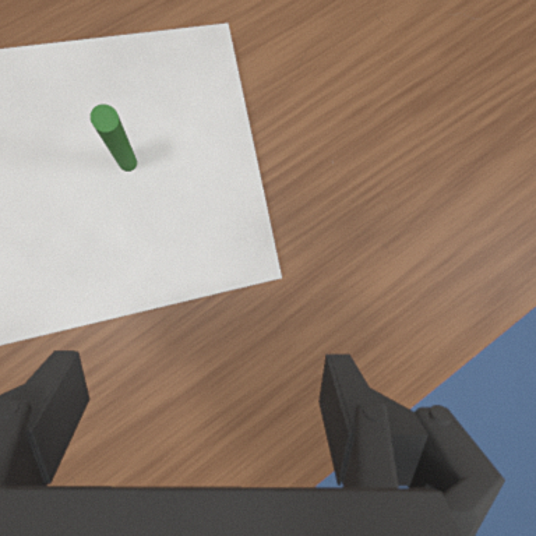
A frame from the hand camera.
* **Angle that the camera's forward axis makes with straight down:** 14 deg
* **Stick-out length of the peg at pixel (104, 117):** 6.6 cm
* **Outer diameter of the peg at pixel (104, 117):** 1.0 cm
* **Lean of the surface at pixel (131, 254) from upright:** 90 deg
